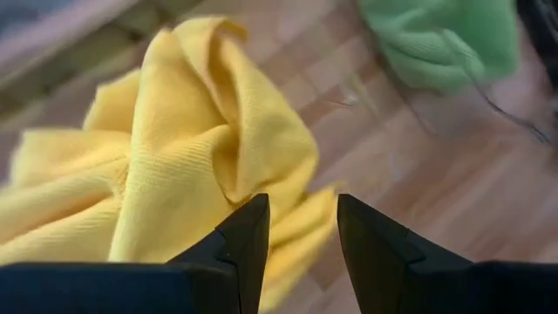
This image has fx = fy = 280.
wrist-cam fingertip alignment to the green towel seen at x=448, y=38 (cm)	12.7 to the right, 7.0 up
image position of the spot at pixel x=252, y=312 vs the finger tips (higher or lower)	lower
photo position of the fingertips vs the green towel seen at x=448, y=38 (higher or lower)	lower
